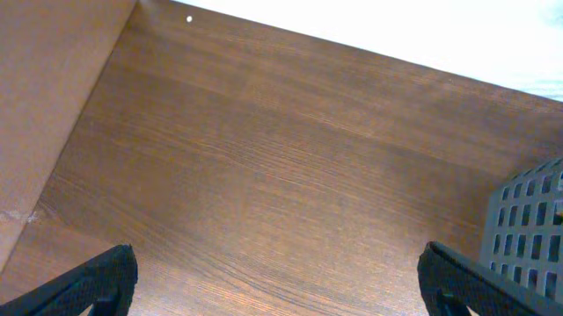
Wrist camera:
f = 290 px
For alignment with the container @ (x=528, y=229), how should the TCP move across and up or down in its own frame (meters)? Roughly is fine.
You'd move 0.27 meters to the right and 0.13 meters down.

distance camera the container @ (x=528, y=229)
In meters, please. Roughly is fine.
Looks like 0.31 meters.

